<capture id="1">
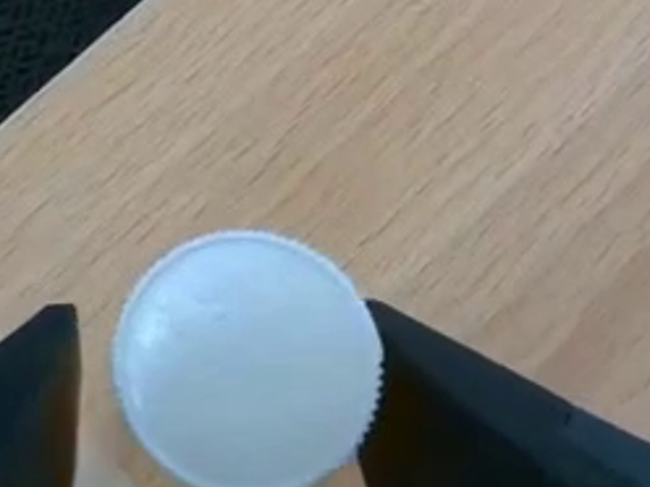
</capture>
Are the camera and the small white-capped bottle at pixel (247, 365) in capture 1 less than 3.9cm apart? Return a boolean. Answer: False
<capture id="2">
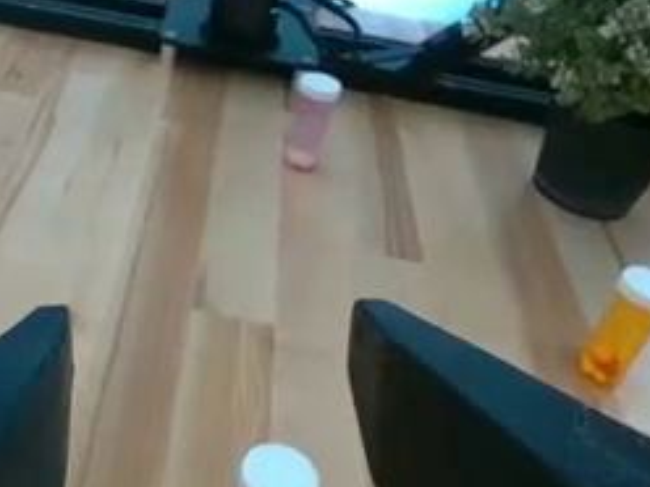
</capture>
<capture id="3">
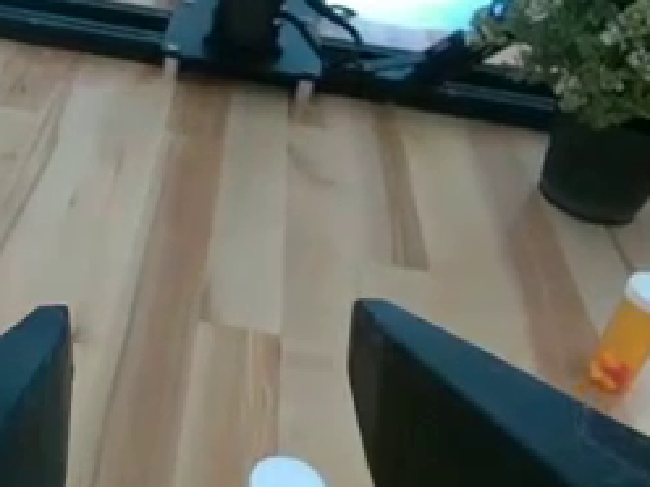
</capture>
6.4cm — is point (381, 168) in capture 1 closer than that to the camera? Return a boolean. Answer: False
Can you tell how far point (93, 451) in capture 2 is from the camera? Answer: 36cm.
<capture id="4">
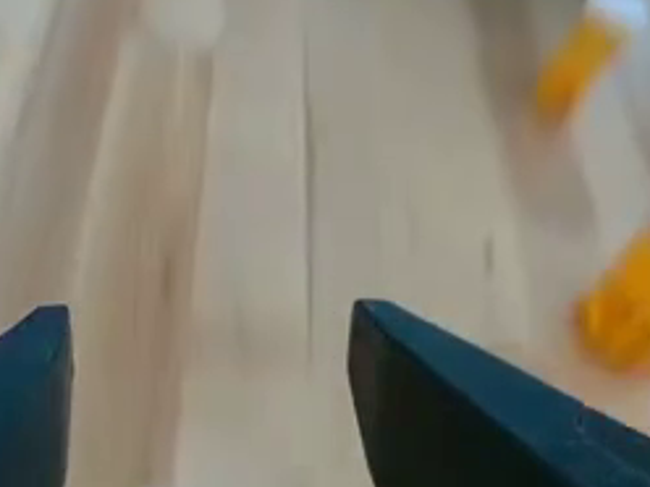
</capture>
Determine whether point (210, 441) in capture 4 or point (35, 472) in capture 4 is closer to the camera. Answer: Point (35, 472) in capture 4.
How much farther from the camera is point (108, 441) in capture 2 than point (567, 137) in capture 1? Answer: 20cm.
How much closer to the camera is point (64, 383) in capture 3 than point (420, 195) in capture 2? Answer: 50cm.
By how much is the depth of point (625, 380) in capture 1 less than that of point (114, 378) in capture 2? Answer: 24cm.
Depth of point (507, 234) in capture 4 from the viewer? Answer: 38cm.
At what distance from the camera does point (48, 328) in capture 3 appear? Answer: 9cm.
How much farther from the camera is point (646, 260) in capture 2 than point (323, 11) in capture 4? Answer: 15cm.
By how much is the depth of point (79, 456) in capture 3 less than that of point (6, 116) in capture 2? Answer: 19cm.
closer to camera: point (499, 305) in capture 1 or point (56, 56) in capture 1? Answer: Point (499, 305) in capture 1.
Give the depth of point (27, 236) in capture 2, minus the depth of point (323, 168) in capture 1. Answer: 30cm.
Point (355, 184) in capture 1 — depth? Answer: 15cm.
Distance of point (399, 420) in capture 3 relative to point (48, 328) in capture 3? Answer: 4cm.
